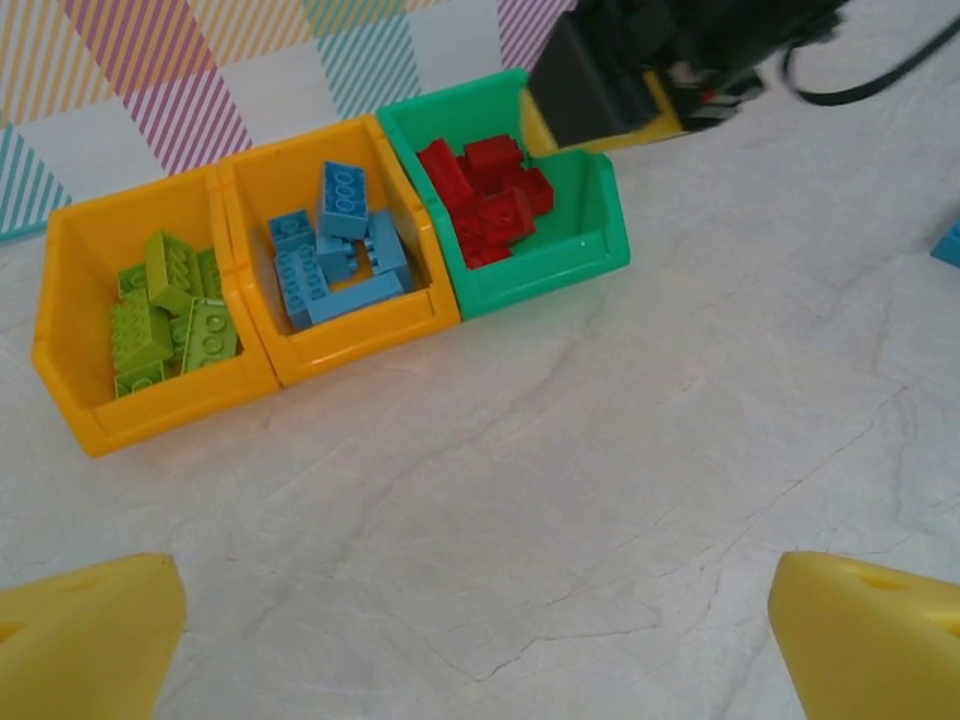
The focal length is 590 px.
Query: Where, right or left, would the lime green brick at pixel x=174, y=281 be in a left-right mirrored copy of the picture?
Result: Right.
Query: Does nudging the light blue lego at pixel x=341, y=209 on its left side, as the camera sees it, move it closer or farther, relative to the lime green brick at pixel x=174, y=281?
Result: Farther.
